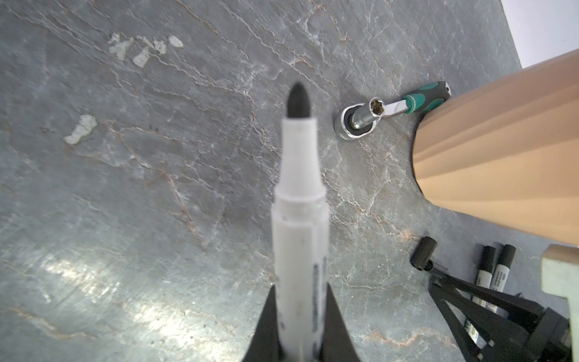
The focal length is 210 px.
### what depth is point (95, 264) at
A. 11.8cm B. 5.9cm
A. 11.8cm

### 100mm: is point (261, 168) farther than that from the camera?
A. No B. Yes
B. Yes

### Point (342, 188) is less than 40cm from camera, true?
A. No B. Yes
B. Yes

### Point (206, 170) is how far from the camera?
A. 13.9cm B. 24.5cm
A. 13.9cm

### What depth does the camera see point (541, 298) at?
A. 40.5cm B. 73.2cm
A. 40.5cm

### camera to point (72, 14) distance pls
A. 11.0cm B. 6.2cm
A. 11.0cm

